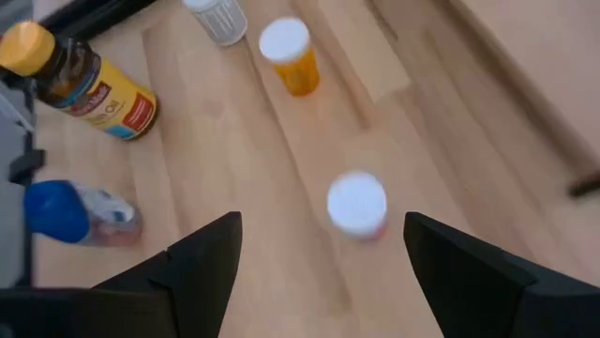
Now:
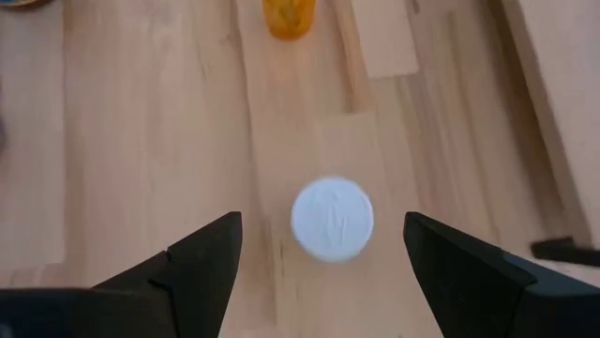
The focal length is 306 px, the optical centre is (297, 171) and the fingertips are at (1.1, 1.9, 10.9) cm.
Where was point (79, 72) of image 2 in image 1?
[176, 165]
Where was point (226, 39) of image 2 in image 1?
[263, 110]
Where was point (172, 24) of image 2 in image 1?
[224, 113]
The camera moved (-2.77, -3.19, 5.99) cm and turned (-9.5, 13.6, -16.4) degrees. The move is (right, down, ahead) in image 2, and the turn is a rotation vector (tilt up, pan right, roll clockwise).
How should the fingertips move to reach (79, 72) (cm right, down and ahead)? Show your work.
In image 1: (176, 165)
Lens distortion: small, but the point shifts too little to triangulate reliably
Depth: about 23.4 cm
Right of the camera: about -16.9 cm
Down from the camera: about -7.6 cm
From the fingertips = (right, down, depth) - fingertips = (-16.9, -7.6, 23.4) - (1.1, 1.9, 10.9) = (-18.0, -9.5, 12.5) cm
Would the fingertips close on that exact spot? no
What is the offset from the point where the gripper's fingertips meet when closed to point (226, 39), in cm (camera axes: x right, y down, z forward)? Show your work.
In image 1: (263, 110)
Lens distortion: small
With the camera's turn undone = (263, 110) rotated by (9.5, -13.6, 16.4) degrees = (212, 32)
Disparity in x = 212 - 226 = -14 px
Pixels from centre = 212 - 297 = -85 px
Depth = (focal length * move right - pixels from centre * move ahead) / disparity = (306 * (-2.77) - (-85) * 5.99) / (-14) = (-847.62 - (-509.15)) / (-14) = -338.47 / (-14) = 24.2 cm
Right of the camera = (x - centre x) * depth / focal length = (226 - 297) * 24.2 / 306 = -5.6 cm
Down from the camera = (y - centre y) * depth / focal length = (39 - 171) * 24.2 / 306 = -10.4 cm
From the fingertips = (right, down, depth) - fingertips = (-5.6, -10.4, 24.2) - (1.1, 1.9, 10.9) = (-6.7, -12.3, 13.3) cm
Would the fingertips close on that exact spot? no
